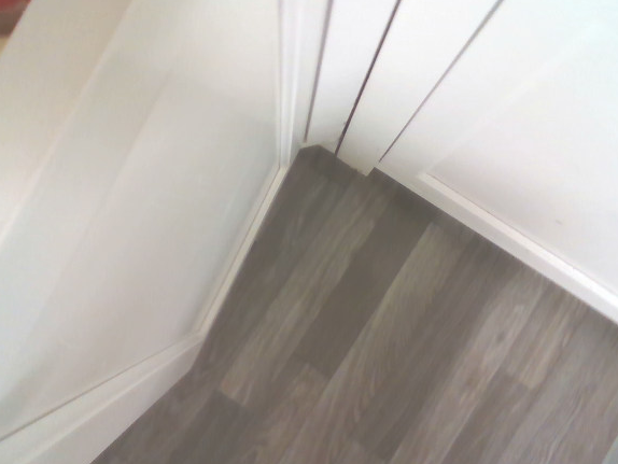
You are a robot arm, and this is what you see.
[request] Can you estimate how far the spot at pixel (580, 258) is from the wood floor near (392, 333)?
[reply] The wood floor near (392, 333) and the spot at pixel (580, 258) are 27.7 cm apart.
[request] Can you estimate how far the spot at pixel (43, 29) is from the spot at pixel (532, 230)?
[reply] The spot at pixel (532, 230) and the spot at pixel (43, 29) are 71.4 cm apart.
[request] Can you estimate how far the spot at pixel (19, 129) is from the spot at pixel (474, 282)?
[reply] The spot at pixel (474, 282) and the spot at pixel (19, 129) are 86.1 cm apart.
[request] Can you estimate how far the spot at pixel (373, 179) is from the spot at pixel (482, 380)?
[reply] The spot at pixel (482, 380) and the spot at pixel (373, 179) are 32.4 cm apart.
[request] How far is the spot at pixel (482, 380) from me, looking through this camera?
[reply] Along the camera's viewing axis, the spot at pixel (482, 380) is 92.9 cm out.
